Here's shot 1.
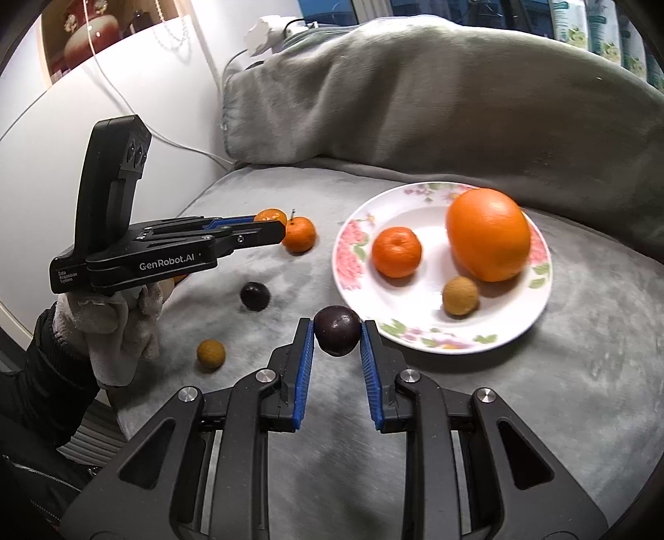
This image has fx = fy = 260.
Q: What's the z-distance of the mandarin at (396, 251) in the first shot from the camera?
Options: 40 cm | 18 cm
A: 18 cm
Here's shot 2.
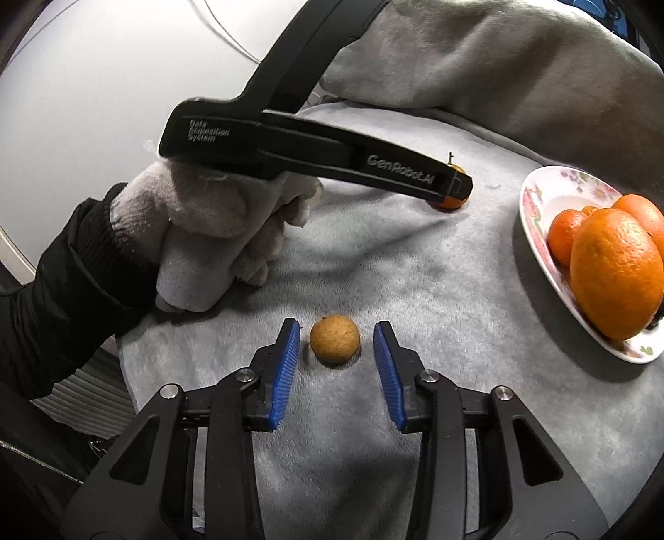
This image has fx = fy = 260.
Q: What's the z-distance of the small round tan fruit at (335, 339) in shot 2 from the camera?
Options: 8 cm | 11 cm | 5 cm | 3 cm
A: 11 cm
